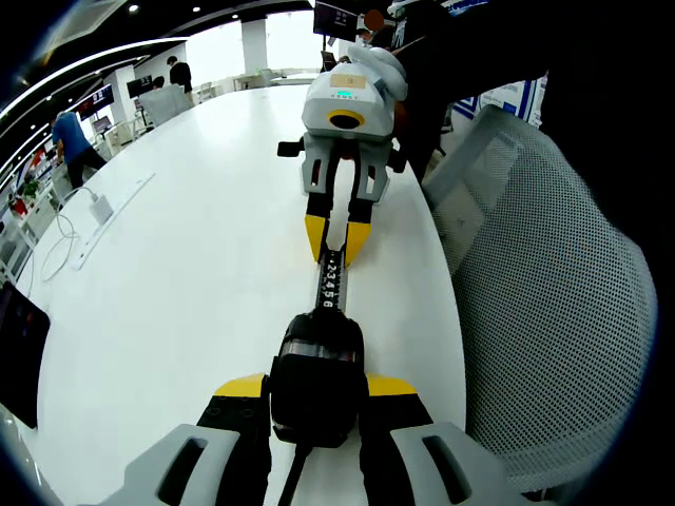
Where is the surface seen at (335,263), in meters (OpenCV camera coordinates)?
(0.011, -0.004, 0.228)

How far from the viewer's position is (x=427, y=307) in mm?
207

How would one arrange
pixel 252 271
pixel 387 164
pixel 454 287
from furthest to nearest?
pixel 454 287, pixel 252 271, pixel 387 164

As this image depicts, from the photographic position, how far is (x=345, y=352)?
9.5 cm

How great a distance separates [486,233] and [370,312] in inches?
7.07

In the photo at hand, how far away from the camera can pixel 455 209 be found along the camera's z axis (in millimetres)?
290

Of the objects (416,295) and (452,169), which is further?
(452,169)

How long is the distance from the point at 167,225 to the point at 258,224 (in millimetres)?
154

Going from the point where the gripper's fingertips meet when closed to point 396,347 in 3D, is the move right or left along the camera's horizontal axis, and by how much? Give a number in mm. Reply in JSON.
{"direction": "right", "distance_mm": 59}

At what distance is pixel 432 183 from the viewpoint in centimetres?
33.2

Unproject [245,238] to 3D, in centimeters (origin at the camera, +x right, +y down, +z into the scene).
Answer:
(-9.6, -3.3, 25.6)

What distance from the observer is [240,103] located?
0.831m

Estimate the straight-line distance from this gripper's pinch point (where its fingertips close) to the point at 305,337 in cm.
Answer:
3.1

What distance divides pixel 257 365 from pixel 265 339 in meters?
0.024

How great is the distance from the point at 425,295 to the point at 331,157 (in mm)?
168

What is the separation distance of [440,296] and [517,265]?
9.5cm

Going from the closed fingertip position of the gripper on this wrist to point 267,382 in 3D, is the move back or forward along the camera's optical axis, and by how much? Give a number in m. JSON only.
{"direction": "back", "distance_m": 0.020}

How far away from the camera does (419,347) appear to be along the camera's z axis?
0.182 metres

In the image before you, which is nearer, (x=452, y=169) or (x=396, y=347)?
(x=396, y=347)

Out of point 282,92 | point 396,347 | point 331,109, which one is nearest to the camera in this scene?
point 331,109

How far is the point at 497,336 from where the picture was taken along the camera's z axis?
0.167m

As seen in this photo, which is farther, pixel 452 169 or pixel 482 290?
pixel 452 169

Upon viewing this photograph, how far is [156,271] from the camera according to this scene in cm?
22.2

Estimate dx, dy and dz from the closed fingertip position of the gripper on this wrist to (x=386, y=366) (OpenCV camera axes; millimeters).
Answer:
(48, 26, 57)

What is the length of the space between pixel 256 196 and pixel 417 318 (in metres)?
0.267

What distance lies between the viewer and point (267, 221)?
27.5cm

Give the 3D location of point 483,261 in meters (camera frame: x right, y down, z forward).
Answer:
(0.189, -0.006, 0.220)
